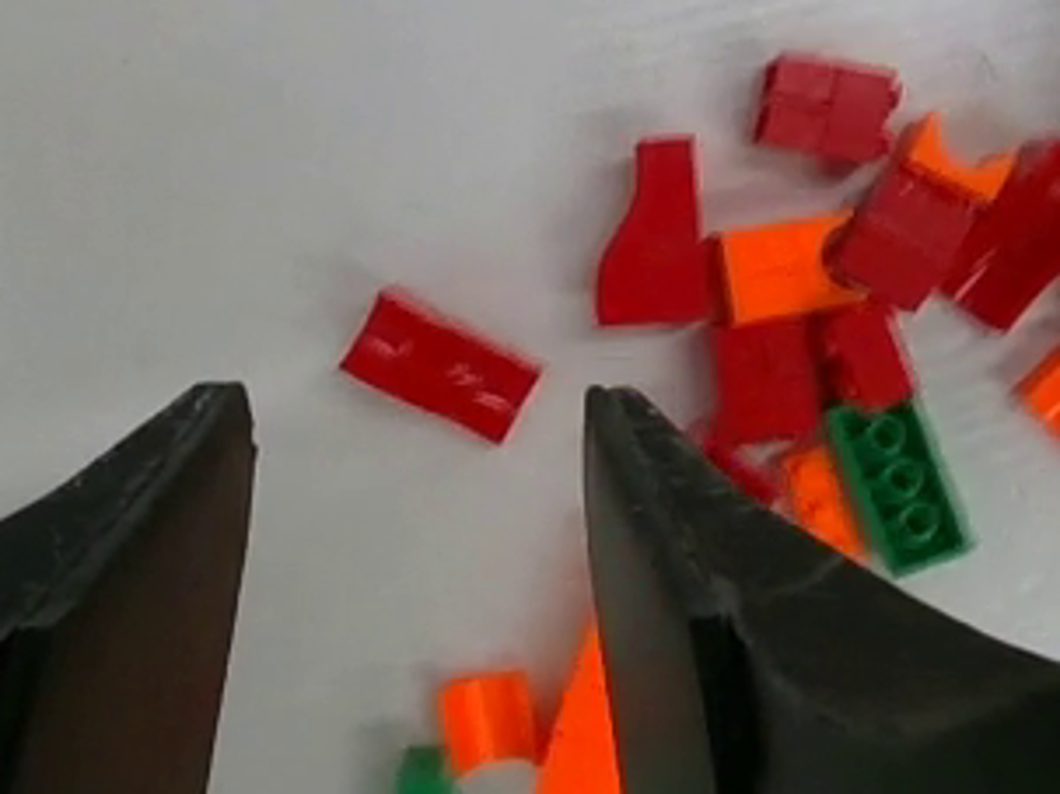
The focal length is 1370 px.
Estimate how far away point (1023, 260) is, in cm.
23.2
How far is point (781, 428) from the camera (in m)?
0.231
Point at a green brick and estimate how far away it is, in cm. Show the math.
Pixel: (890, 463)
Endpoints: (850, 499), (942, 465)
Span in the image = sqrt((942 - 850)**2 + (499 - 465)**2) = 98 px
True span ~ 1.8 cm
Distance = focal length * true span / span in the image = 1370 * 1.8 / 98 = 25.2 cm
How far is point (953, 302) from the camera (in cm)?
24.1
